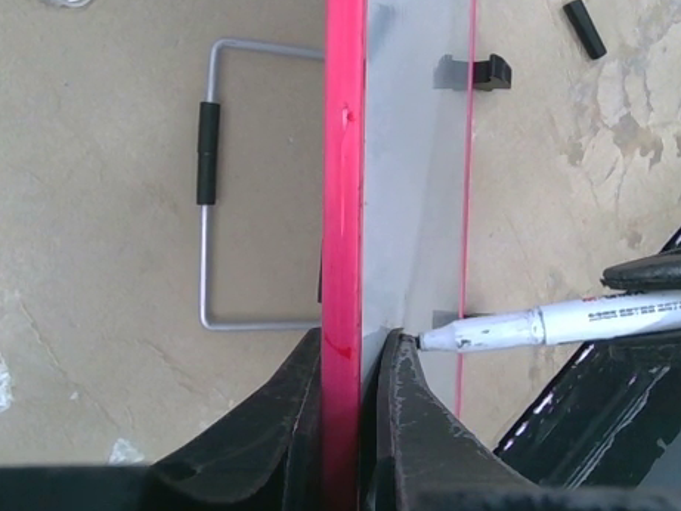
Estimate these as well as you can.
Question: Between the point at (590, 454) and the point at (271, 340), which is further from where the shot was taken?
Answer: The point at (590, 454)

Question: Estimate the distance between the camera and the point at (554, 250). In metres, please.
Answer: 0.414 m

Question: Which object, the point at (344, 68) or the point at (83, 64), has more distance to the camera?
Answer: The point at (83, 64)

